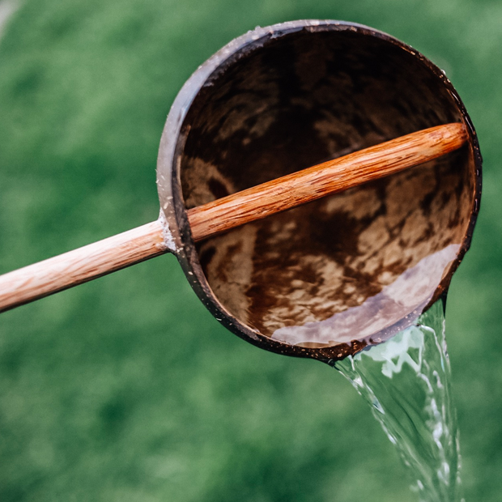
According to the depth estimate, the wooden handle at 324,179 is 28.6 cm from the camera.
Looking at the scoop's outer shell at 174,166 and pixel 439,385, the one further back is pixel 439,385.
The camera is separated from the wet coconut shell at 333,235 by 33.4 cm.
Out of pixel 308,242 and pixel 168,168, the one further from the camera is pixel 308,242.
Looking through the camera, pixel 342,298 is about 31.7 cm away.
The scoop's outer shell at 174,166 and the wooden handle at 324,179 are 5.8 cm apart.
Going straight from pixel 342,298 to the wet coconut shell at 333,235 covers 3.0 cm.
